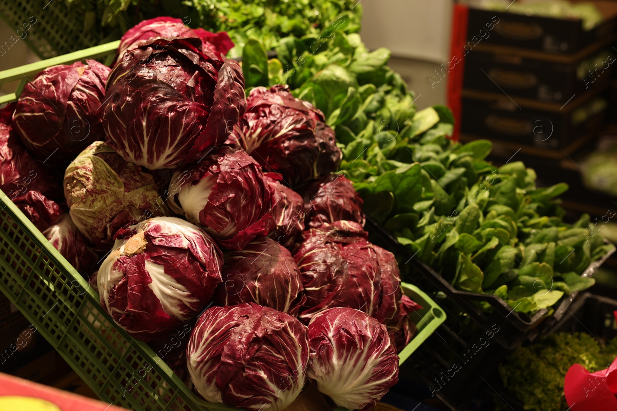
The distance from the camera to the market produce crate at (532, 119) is 2.1 m.
